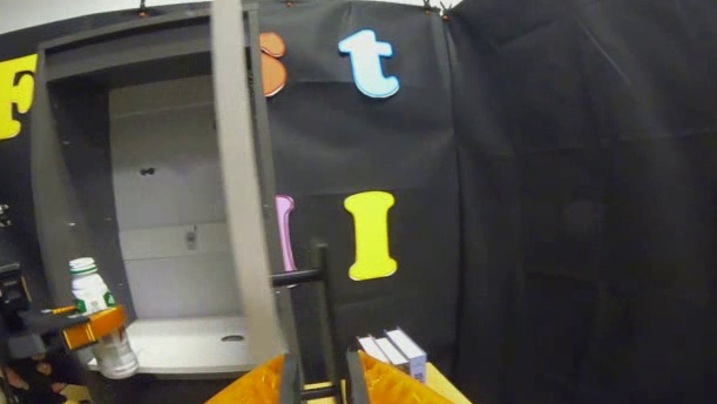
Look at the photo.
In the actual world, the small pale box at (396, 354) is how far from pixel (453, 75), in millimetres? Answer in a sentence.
Taking depth into account, the small pale box at (396, 354) and pixel (453, 75) are 1115 mm apart.
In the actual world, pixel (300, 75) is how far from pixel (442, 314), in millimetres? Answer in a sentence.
Taking depth into account, pixel (300, 75) and pixel (442, 314) are 1040 mm apart.
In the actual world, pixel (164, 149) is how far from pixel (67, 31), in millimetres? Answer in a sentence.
Taking depth into account, pixel (164, 149) and pixel (67, 31) are 749 mm apart.
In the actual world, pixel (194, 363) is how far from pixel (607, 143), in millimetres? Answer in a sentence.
Taking depth into account, pixel (194, 363) and pixel (607, 143) are 1000 mm apart.
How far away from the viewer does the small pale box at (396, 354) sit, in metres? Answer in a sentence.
The small pale box at (396, 354) appears at a camera distance of 0.70 m.
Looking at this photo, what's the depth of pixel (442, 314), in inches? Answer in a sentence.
The distance between the lens and pixel (442, 314) is 50 in.
